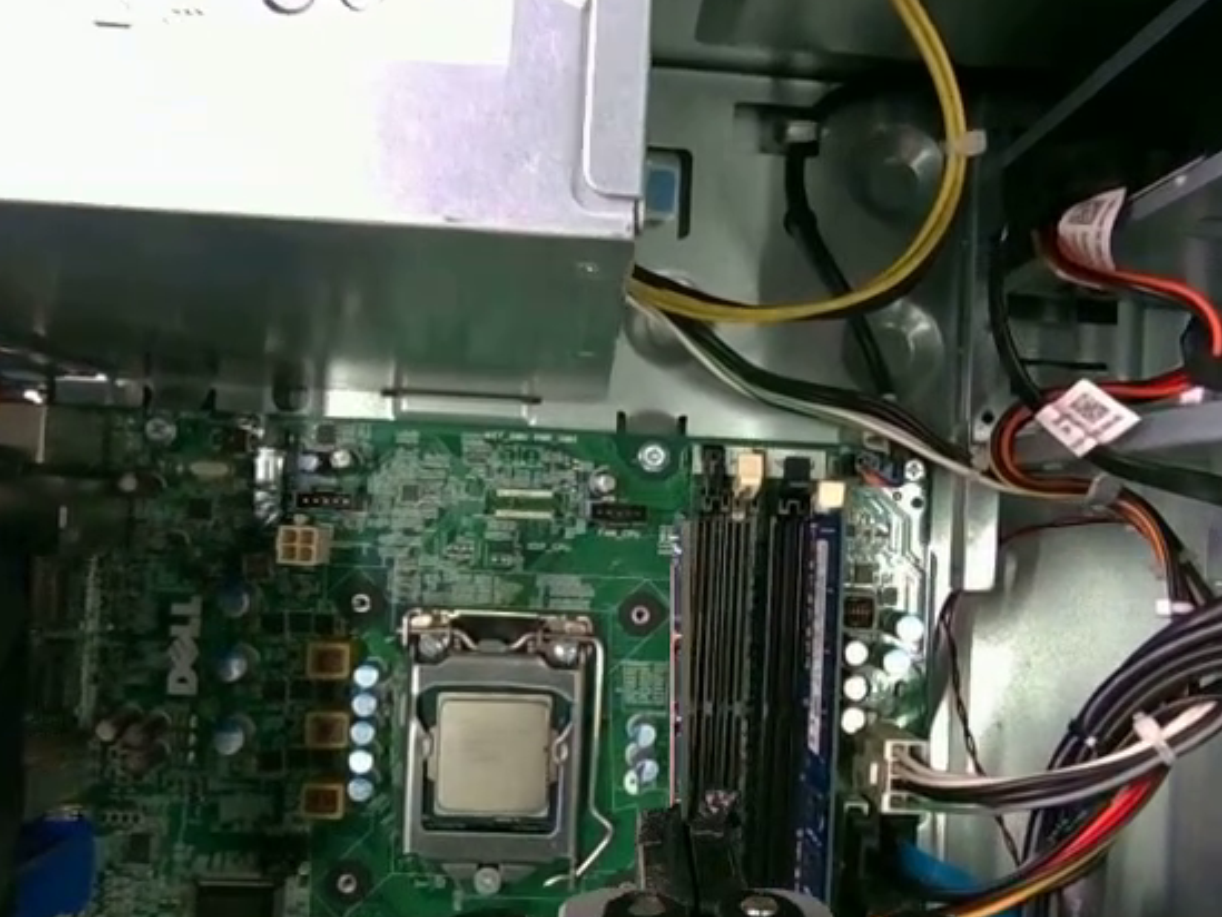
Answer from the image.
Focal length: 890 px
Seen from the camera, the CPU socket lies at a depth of 23.3 centimetres.
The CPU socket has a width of 5.0 centimetres.
